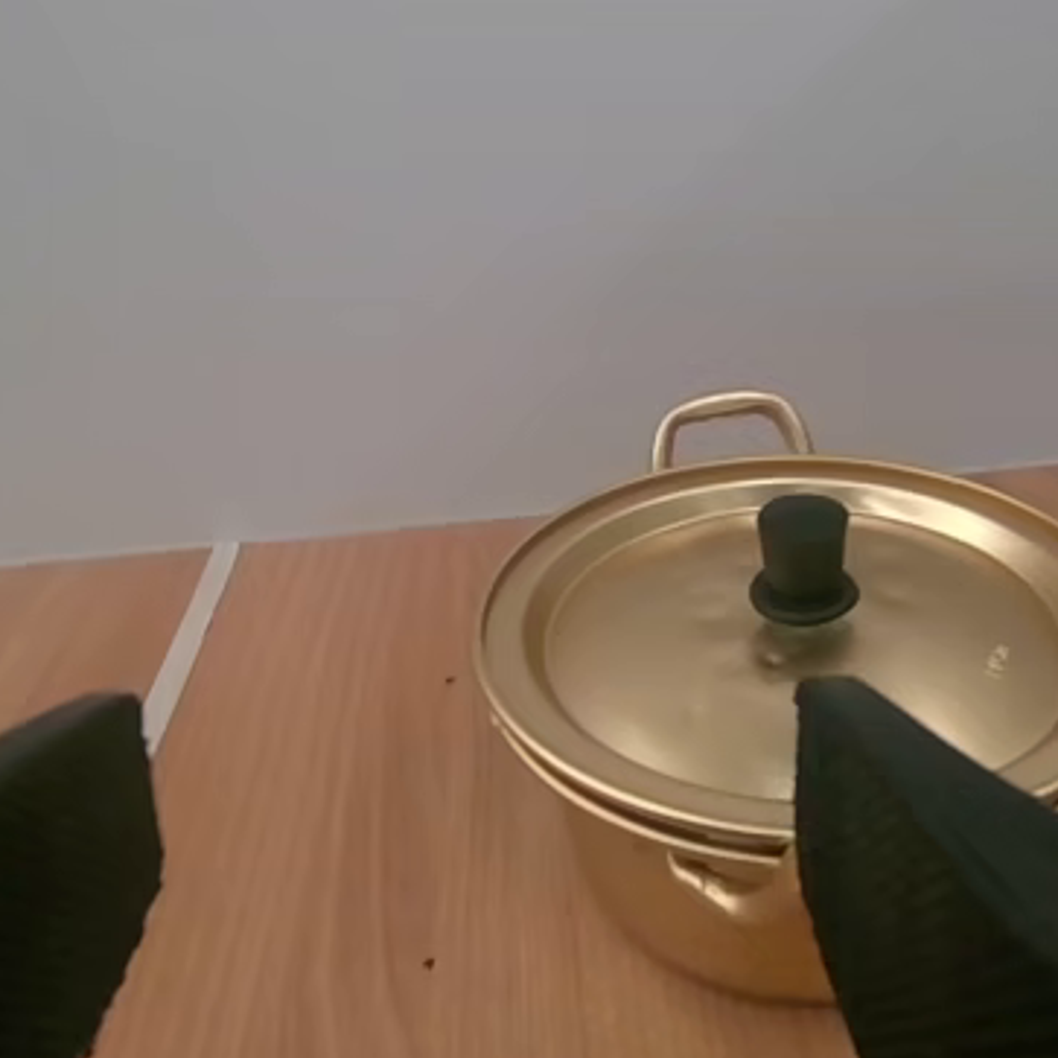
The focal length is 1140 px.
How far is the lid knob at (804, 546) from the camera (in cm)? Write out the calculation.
Actual size ~ 3.4 cm
Edges: (804, 494), (804, 628)
Apparent size = 628 - 494 = 134 px
Distance = focal length * actual size / apparent size = 1140 * 3.4 / 134 = 28.9 cm
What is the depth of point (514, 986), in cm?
28.3
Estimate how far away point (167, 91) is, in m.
0.41
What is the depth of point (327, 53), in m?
0.41
